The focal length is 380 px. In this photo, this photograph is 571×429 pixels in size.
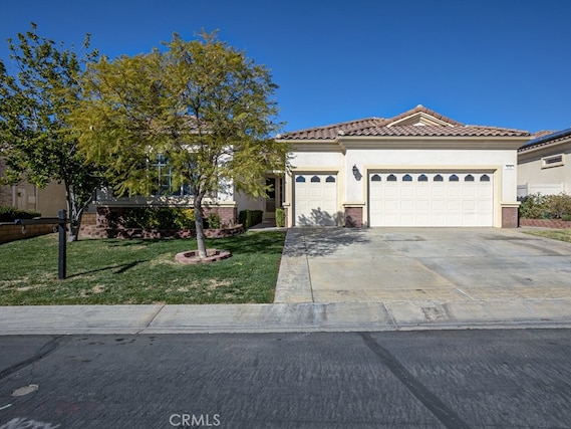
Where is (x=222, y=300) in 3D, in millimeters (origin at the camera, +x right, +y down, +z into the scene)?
(-1031, 1413, 6199)

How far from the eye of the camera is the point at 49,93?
36.4 ft

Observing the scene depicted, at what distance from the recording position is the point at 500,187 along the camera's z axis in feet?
49.7

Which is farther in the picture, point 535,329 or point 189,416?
point 535,329

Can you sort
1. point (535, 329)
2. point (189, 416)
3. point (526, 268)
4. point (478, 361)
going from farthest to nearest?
point (526, 268) > point (535, 329) > point (478, 361) > point (189, 416)

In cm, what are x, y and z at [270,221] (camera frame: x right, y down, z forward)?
(-83, 40, 2119)

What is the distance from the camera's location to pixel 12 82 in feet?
36.9

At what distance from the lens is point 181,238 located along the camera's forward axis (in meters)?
13.4

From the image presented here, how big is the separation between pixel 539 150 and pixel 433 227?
9.04m

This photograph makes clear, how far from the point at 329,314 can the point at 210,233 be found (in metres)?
8.56

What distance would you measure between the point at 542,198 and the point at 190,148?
1563cm

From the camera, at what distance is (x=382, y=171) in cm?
1541

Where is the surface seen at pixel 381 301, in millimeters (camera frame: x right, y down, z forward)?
(1556, 1408, 6025)

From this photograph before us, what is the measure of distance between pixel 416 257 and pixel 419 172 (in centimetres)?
702

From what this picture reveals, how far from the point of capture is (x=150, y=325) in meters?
5.34

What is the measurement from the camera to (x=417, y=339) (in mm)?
4696

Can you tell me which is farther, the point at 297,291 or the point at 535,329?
the point at 297,291

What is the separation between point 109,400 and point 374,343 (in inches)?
114

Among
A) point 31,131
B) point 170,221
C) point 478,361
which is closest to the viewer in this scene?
point 478,361

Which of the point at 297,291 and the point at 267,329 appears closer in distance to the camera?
the point at 267,329

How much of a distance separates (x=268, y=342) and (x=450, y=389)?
2.15m

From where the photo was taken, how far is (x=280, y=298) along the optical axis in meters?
6.31

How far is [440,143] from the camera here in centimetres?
1527
